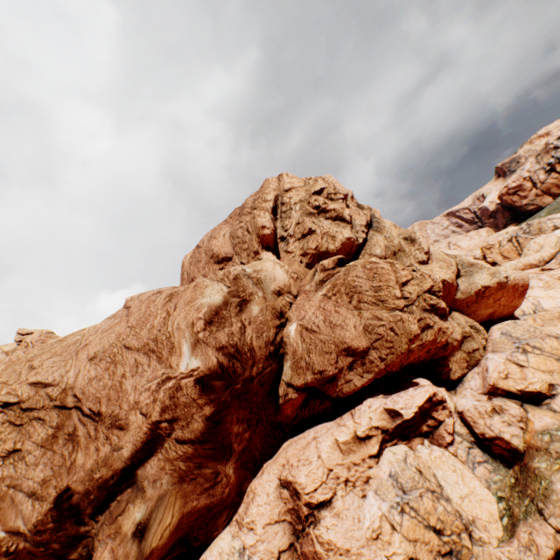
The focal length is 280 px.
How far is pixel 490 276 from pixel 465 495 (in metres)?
16.4

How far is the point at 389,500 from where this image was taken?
16656 mm

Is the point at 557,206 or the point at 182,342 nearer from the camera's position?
the point at 182,342

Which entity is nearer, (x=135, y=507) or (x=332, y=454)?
(x=135, y=507)

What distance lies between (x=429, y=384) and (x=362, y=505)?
31.7 ft

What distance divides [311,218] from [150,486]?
23.0 m

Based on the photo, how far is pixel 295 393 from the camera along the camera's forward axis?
67.3ft

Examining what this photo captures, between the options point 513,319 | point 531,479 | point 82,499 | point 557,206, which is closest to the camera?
point 82,499

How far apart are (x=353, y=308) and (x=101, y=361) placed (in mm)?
16585

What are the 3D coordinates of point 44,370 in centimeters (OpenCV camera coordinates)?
(-1432, 550, 1700)

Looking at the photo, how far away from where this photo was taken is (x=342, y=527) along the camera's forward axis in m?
15.5

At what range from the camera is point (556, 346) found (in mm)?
20891

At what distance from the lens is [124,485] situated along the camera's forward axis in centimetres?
1459

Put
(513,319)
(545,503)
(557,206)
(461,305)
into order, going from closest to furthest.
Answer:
(545,503), (461,305), (513,319), (557,206)

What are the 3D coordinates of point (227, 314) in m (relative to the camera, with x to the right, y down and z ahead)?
(-3.46, 2.30, 18.62)

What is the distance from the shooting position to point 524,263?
3672 centimetres

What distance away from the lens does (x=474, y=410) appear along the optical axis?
68.3ft

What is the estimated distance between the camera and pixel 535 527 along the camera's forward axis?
15.6 m

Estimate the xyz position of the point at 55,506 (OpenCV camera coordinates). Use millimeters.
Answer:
(-11078, 11164, 13820)

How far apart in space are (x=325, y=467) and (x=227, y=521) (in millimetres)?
6810

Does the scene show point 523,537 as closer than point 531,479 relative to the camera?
Yes

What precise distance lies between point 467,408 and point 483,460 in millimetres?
3545

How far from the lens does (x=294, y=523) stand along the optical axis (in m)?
16.5
